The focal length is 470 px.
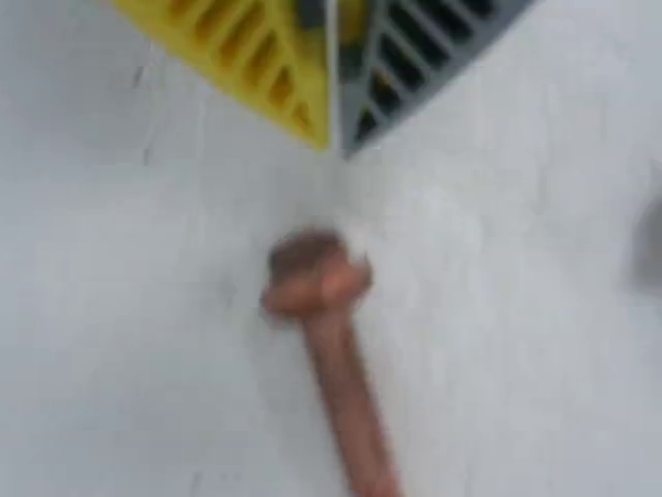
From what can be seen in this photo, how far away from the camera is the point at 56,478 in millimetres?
151

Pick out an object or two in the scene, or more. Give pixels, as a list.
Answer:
- copper bolt [327, 342]

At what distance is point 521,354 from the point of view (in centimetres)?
17.3

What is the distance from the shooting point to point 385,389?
166 millimetres

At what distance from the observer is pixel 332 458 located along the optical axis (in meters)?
0.156

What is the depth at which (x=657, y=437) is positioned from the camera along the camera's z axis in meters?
0.163

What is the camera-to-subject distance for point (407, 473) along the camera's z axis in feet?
0.507
